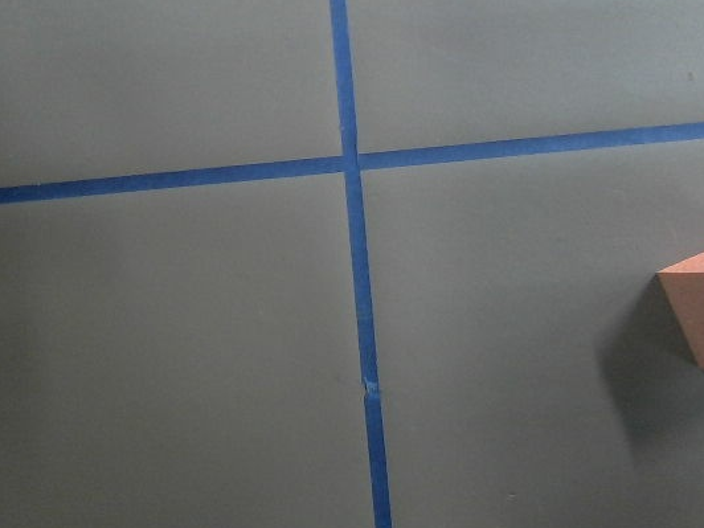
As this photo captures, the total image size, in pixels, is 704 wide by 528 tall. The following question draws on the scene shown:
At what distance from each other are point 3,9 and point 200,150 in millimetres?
149

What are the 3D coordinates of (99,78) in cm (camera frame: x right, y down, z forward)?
(-15.2, -11.1, 37.0)

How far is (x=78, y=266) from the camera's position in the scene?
369 mm

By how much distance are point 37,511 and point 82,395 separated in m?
0.074

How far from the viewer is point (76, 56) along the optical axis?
1.216 ft

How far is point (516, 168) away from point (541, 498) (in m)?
0.193

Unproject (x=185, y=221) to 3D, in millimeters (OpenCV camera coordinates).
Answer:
(-99, -25, 368)

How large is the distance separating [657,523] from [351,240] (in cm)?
24.3

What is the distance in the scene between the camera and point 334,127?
36.6 centimetres

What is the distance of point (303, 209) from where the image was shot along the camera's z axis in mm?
366

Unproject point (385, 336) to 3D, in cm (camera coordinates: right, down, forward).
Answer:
(2.0, 4.3, 36.3)

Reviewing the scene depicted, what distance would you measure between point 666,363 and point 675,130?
0.137m

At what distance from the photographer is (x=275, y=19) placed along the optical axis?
1.204ft

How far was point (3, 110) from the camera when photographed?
1.219 feet

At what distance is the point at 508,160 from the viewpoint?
36.2 cm

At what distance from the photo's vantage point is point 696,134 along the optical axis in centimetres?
35.9

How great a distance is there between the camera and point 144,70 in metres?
0.369

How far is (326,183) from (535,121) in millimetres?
129
